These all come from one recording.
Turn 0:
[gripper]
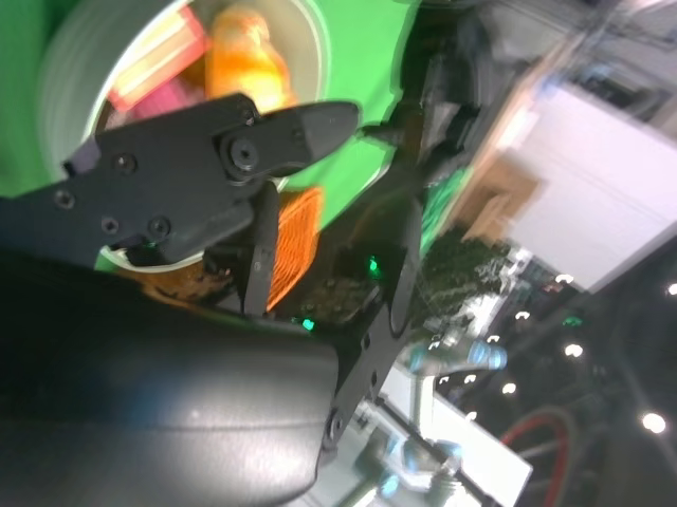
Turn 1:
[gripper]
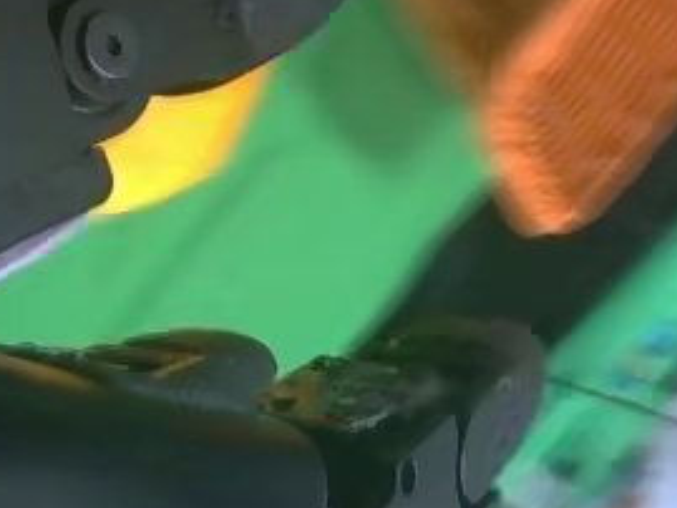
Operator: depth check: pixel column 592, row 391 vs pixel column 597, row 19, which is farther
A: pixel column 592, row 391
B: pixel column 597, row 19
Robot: A
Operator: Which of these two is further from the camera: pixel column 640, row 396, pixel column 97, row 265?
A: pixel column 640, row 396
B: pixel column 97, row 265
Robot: A
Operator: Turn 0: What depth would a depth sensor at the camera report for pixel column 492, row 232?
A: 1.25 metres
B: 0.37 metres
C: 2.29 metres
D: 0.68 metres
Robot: C
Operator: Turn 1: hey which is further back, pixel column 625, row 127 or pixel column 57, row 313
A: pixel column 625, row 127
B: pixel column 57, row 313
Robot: A
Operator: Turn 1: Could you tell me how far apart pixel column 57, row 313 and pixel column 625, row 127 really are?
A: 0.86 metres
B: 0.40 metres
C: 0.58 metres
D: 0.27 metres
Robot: D
